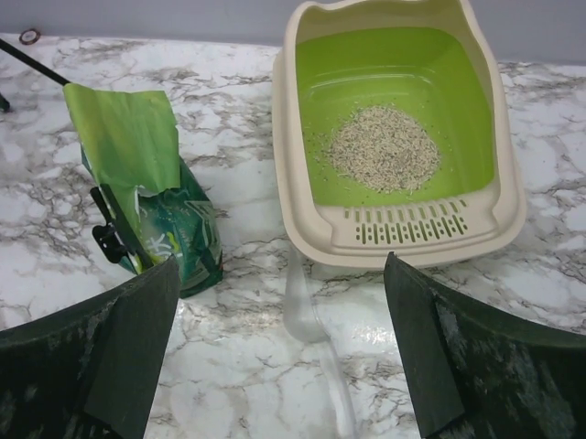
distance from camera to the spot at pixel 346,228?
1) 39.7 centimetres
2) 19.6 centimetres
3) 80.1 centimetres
1)

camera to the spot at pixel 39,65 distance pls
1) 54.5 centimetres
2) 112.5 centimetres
1)

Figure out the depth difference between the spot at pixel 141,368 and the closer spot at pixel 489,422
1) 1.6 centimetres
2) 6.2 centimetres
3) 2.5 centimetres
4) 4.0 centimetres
4)

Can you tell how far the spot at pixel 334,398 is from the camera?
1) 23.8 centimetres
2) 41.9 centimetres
2)

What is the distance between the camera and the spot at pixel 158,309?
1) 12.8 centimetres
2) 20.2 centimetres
1)

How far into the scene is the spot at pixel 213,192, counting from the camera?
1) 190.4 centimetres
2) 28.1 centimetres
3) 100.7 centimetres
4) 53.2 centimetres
4)

